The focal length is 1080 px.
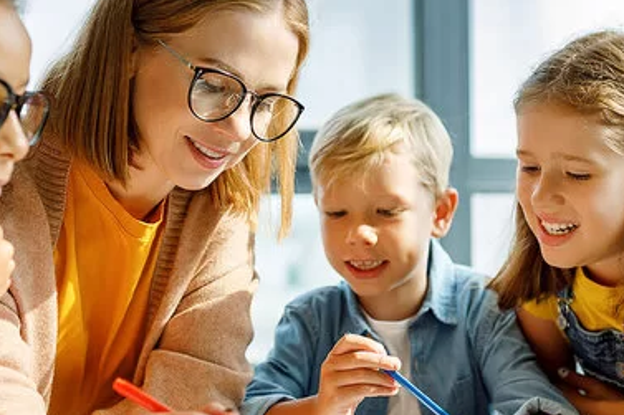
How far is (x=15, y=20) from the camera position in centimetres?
91

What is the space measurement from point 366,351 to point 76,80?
455 mm

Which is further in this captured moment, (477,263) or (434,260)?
(477,263)

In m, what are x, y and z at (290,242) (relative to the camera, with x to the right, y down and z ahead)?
(-0.05, 0.08, 2.50)

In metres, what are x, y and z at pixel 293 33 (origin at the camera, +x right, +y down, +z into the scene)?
(-0.02, -0.21, 1.29)

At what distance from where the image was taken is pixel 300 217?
2.49 metres

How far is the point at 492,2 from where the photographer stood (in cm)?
263

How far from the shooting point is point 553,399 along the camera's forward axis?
1.32m

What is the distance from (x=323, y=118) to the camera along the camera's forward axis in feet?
8.28

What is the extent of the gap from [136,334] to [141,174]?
0.20 m

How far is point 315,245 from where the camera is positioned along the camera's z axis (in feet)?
8.24

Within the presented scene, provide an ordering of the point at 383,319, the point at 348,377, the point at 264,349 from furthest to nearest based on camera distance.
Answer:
the point at 264,349 → the point at 383,319 → the point at 348,377

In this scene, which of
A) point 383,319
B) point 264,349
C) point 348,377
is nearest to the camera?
point 348,377

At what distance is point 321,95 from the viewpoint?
257cm

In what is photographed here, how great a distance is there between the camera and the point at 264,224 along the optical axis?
5.07 feet

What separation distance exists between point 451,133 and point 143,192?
4.29ft

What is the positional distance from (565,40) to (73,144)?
2.27 feet

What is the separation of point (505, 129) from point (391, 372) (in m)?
1.56

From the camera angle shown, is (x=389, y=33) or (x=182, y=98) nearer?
(x=182, y=98)

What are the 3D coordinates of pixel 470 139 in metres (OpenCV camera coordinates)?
(0.38, -0.16, 2.54)

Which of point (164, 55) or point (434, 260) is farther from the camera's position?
point (434, 260)

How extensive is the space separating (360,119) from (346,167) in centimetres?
9

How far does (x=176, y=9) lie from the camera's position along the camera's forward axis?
122cm
